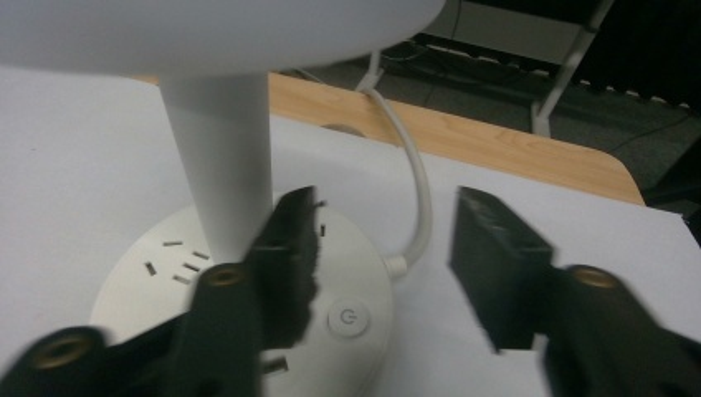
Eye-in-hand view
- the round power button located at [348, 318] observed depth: 13.9 cm
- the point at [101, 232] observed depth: 19.0 cm
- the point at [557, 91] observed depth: 152.3 cm
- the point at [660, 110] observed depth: 187.9 cm
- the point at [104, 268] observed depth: 17.5 cm
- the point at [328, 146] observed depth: 26.3 cm
